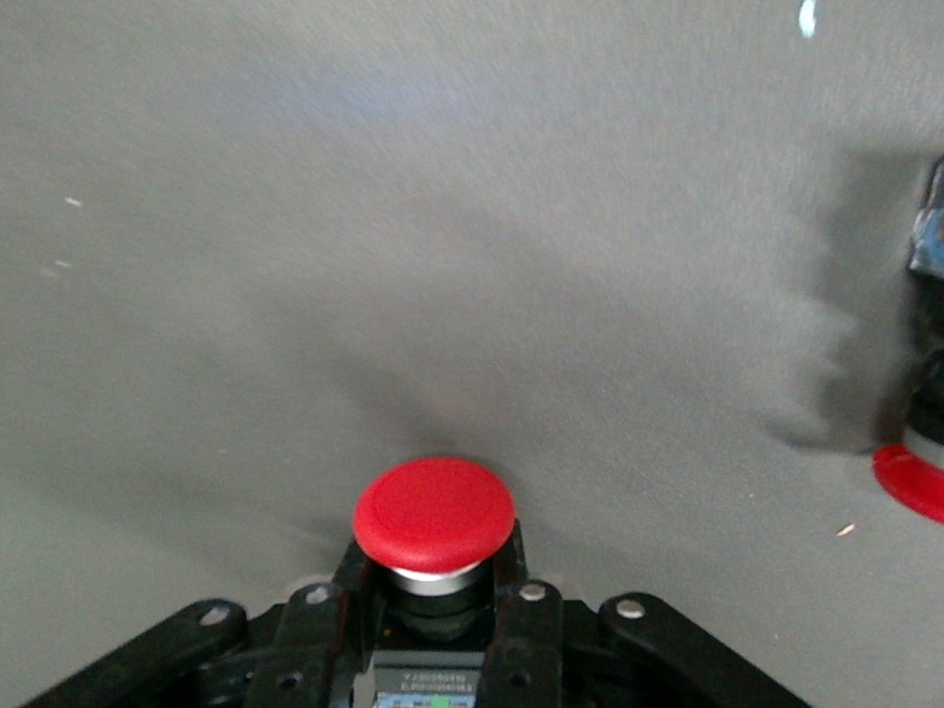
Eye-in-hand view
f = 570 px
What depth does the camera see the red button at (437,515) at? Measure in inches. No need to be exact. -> It's about 5 in away.
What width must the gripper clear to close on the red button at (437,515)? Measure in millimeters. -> 39 mm, roughly.
